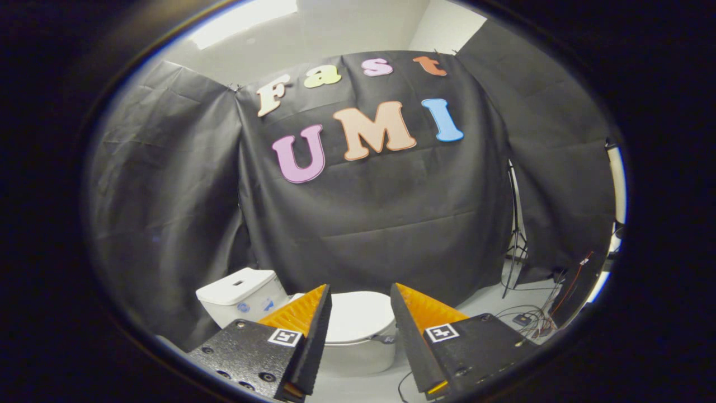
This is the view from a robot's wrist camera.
the pale floor @ x=486, y=302 camera distance: 23.4 inches
